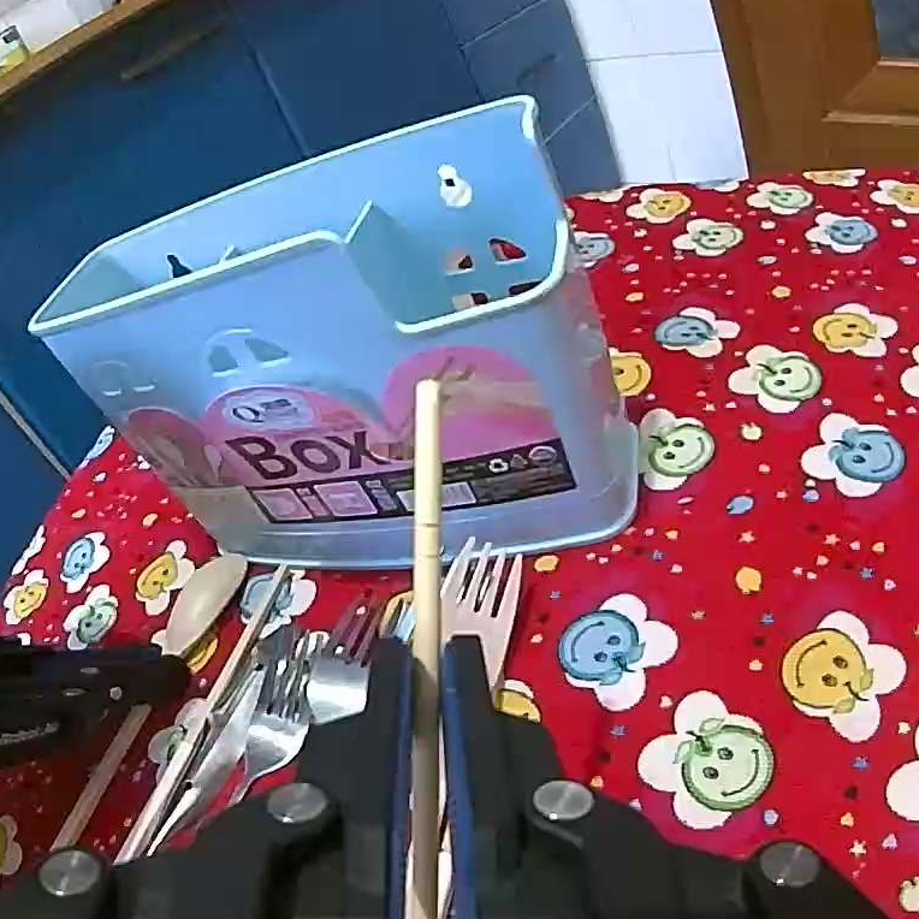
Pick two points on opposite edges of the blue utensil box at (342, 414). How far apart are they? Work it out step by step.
Physical span: about 15.7 cm
Endpoints: (269, 175), (389, 568)
Span in pixels = sqrt((389 - 269)^2 + (568 - 175)^2) = 411 px
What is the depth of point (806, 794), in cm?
16.9
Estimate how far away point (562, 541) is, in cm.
26.6
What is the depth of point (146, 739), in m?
0.279
